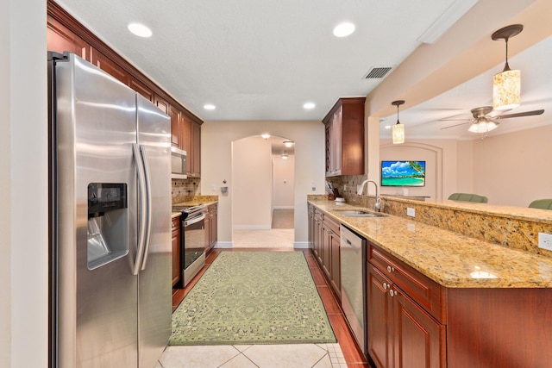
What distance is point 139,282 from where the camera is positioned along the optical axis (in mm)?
1393

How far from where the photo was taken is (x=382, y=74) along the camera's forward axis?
8.50 ft

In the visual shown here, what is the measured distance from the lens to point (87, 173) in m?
1.02

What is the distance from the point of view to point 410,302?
1135 mm

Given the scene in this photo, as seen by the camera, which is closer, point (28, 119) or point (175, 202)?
point (28, 119)

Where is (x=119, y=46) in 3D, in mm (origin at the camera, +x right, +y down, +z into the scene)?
(-1410, -1235, 2053)

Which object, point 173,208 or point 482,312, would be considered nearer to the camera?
point 482,312

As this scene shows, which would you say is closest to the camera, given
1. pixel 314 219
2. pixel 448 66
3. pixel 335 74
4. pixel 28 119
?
pixel 28 119

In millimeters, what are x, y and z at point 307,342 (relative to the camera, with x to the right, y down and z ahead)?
(258, 1301, 1869)

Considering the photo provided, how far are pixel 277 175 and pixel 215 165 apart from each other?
6.95 metres

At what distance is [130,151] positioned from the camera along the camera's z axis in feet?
4.24

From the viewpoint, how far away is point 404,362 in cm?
117

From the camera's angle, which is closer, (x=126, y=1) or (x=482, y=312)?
(x=482, y=312)

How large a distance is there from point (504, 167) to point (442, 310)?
283 inches

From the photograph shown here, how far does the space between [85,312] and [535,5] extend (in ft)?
8.78

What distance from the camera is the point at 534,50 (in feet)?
7.45

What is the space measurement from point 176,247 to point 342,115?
2.90 metres

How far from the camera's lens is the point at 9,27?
0.65 metres

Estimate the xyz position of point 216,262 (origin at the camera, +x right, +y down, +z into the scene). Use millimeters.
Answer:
(-965, 1263, 3668)

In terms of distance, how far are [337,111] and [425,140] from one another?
4.65 meters

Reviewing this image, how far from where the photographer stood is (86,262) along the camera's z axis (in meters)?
1.02

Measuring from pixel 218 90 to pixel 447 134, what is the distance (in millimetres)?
6288

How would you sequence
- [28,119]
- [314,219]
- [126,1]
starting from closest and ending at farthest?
[28,119] < [126,1] < [314,219]
